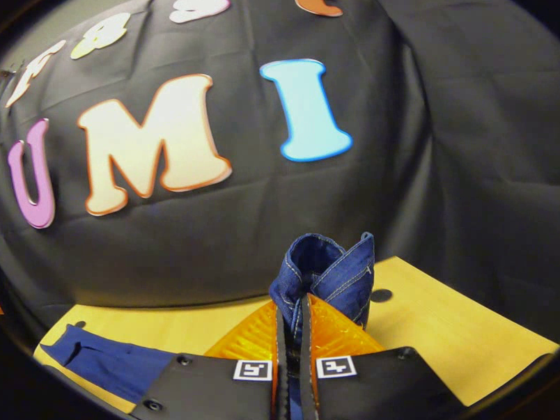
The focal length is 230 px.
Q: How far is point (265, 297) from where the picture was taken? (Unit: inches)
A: 21.7 inches
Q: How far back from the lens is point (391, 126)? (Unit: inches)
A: 21.3 inches
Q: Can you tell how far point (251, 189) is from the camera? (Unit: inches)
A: 19.6 inches
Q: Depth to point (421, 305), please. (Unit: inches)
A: 14.3 inches
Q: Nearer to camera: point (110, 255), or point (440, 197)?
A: point (110, 255)
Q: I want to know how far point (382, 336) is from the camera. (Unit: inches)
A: 12.5 inches
